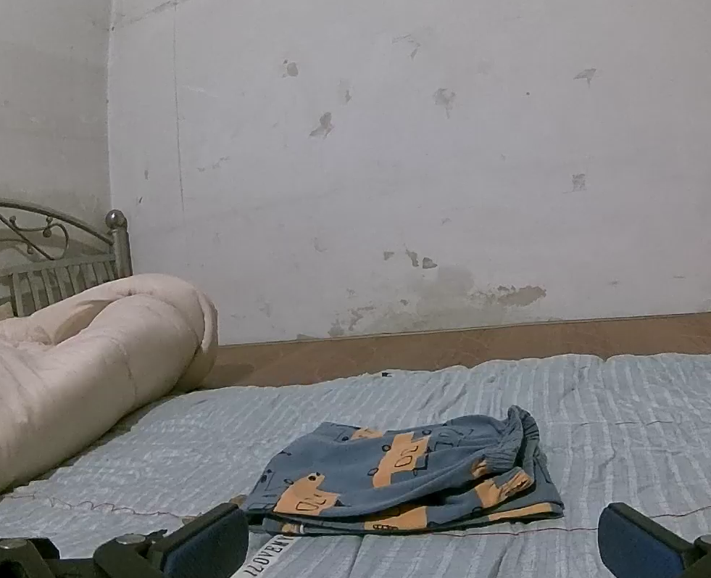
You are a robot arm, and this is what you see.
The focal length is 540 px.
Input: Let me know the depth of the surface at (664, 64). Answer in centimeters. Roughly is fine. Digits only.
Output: 133
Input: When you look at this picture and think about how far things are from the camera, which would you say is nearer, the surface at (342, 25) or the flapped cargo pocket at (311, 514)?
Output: no flapped cargo pocket in this image
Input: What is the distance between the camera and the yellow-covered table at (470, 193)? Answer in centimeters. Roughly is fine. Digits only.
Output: not found
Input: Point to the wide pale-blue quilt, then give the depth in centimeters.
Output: (707, 458), 36 centimeters
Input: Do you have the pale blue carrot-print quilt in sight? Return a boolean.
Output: false
